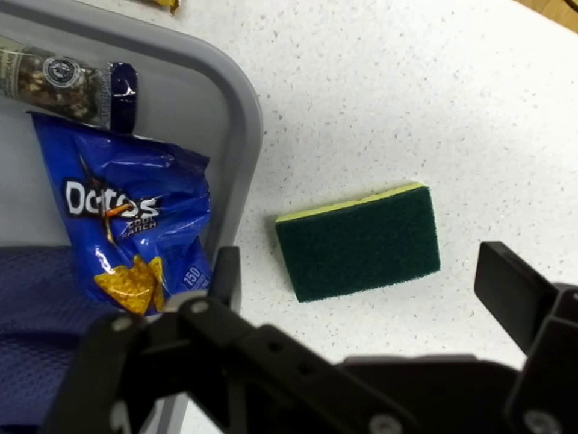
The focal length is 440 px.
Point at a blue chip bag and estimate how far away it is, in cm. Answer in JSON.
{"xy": [129, 182], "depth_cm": 25.8}
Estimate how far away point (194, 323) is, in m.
0.104
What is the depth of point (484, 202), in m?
0.319
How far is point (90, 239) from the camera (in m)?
0.274
